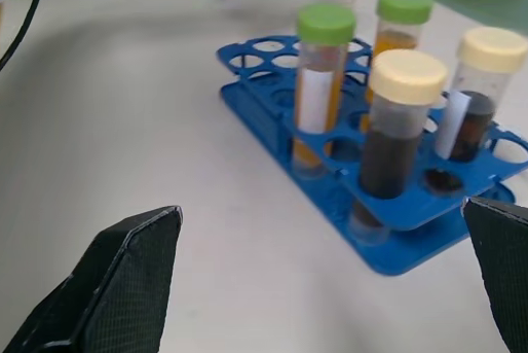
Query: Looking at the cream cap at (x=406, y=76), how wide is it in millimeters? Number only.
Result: 32
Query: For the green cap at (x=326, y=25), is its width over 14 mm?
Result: yep
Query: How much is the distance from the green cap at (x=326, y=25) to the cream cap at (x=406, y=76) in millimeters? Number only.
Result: 66
